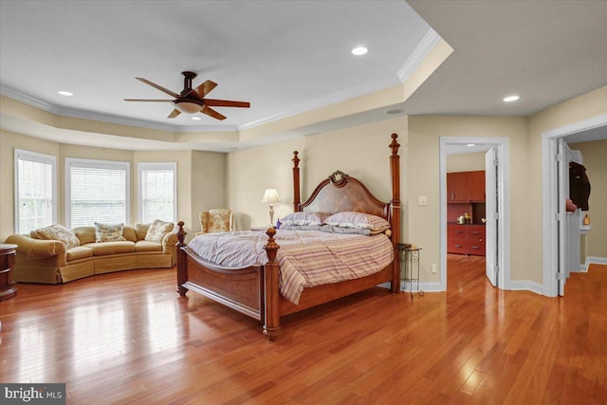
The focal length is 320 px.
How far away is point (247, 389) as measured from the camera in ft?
6.84

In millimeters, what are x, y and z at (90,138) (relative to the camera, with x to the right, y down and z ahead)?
(-3787, -1130, 5699)

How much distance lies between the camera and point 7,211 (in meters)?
5.04

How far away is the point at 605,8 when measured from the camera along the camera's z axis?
1929 millimetres

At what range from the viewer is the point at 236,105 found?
3.60 m

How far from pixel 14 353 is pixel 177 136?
4407 millimetres

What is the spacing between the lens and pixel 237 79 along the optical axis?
12.6 feet

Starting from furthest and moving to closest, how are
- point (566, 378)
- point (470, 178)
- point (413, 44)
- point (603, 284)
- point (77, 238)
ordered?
point (470, 178) > point (77, 238) > point (603, 284) > point (413, 44) > point (566, 378)

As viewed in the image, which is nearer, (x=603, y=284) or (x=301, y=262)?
(x=301, y=262)

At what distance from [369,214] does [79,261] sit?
4632 mm

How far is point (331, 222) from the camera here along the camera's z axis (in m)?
4.53

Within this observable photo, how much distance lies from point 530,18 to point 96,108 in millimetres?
5486

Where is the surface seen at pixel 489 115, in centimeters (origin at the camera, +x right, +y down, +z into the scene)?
(252, -118, 432)

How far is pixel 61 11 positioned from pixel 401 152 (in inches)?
150

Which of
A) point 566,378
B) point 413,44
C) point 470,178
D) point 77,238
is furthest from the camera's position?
point 470,178

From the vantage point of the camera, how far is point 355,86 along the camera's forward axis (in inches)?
163

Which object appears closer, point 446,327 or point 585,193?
point 446,327

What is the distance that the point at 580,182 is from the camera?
5.27 meters

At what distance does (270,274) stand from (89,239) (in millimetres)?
4755

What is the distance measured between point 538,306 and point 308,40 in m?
3.81

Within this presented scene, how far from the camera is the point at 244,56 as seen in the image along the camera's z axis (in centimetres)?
324

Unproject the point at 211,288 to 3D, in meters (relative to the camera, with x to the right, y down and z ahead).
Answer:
(-1.06, 0.99, 3.69)

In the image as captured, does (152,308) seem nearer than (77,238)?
Yes
